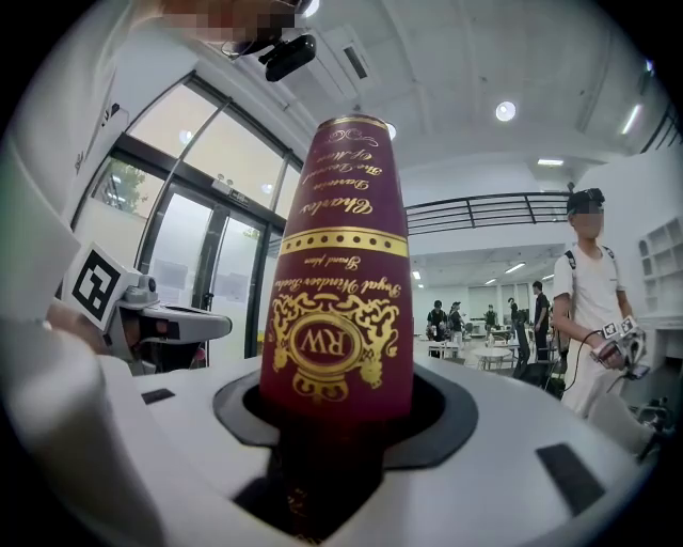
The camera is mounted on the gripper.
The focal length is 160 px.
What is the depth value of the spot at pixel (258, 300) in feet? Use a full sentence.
Seen from the camera, the spot at pixel (258, 300) lies at a depth of 8.1 feet.
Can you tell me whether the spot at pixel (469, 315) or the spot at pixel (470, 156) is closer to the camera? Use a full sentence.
When the spot at pixel (469, 315) and the spot at pixel (470, 156) are compared by distance to the camera, the closer is the spot at pixel (470, 156).
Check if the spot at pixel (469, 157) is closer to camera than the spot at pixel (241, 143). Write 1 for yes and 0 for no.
0
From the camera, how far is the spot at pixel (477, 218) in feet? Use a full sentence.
The distance between the lens and the spot at pixel (477, 218) is 9.9 feet.
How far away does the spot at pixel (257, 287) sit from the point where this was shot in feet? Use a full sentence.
The camera sees the spot at pixel (257, 287) at a depth of 8.1 feet.
